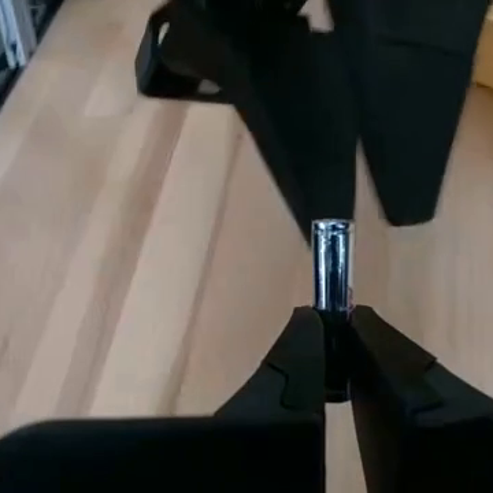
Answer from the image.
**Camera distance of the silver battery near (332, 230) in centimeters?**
Somewhere near 10.1 cm.

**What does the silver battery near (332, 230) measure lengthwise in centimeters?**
About 2.1 cm, I think.

